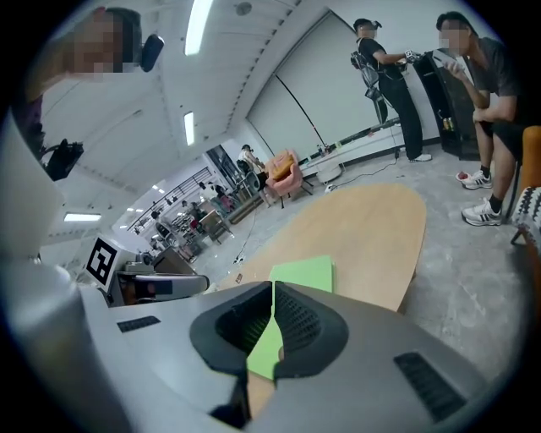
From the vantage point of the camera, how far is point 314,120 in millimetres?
2454

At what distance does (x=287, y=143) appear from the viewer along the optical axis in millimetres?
3456

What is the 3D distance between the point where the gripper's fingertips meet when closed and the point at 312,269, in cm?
20.9

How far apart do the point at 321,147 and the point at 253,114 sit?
9.200 feet

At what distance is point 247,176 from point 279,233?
2829 mm

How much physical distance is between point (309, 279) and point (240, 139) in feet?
17.751

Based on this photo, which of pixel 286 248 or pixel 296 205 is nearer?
pixel 286 248

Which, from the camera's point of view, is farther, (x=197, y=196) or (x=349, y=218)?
(x=197, y=196)

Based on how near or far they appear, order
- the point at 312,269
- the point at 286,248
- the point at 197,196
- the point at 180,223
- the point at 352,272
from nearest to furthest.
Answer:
1. the point at 352,272
2. the point at 312,269
3. the point at 286,248
4. the point at 180,223
5. the point at 197,196

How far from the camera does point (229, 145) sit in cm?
463.9

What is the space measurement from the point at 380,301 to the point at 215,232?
453.1 centimetres

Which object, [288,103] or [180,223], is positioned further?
[180,223]

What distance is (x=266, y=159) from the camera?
424.8 centimetres

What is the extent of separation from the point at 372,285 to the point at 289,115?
12.578 ft

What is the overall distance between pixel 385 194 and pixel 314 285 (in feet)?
1.282

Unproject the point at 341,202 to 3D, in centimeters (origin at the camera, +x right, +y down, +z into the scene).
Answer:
(27.9, -7.1, 49.1)

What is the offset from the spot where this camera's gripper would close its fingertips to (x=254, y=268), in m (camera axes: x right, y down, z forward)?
(-0.065, 0.135, 0.365)

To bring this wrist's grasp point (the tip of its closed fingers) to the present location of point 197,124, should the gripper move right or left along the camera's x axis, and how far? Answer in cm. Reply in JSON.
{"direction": "left", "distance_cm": 222.3}

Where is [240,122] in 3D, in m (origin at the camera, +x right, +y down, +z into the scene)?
(-1.144, -3.374, 3.729)

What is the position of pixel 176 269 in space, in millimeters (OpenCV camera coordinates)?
(-1489, 761, 1609)

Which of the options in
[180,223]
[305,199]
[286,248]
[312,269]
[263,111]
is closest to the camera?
[312,269]

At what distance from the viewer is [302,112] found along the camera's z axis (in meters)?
2.510

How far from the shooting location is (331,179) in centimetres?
227.7

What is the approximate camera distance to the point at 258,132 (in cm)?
390.0

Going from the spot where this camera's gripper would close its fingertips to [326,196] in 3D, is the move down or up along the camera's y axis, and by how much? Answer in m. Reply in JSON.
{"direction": "up", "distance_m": 0.171}

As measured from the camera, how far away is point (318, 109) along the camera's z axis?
2207 mm

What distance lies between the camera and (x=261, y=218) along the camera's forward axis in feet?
9.981
